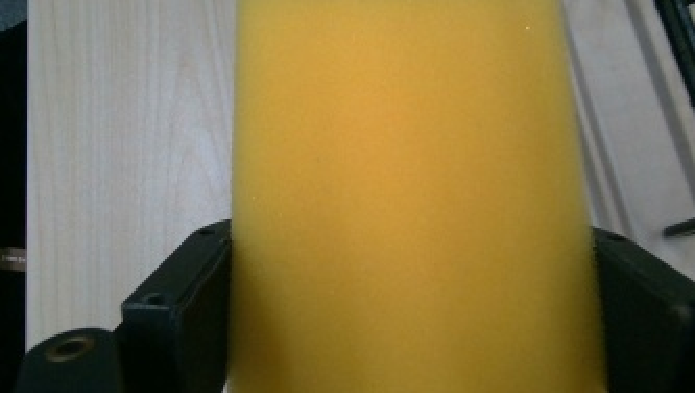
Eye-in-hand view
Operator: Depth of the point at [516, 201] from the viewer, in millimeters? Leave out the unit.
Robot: 74
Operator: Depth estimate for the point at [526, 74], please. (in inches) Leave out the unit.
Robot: 3.1
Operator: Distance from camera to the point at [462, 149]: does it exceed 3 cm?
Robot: yep
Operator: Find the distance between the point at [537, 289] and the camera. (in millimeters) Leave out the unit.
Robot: 71
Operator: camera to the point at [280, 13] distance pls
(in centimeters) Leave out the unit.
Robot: 8.4
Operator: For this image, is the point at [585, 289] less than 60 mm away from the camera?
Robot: nope
